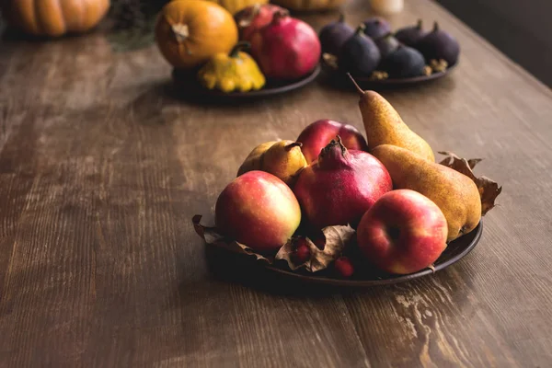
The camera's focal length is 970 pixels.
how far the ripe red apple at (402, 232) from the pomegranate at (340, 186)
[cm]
7.4cm.
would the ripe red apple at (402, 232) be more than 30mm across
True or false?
True.
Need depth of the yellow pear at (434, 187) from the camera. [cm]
81.5cm.
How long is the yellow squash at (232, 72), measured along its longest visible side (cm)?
7.9cm.
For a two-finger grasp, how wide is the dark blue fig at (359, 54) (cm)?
5.2cm.
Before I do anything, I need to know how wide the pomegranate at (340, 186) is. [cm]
7.7cm.
